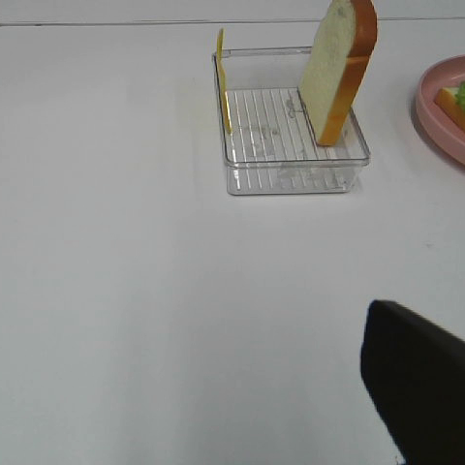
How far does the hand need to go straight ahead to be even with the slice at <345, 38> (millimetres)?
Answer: 373 mm
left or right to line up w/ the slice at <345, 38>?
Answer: Right
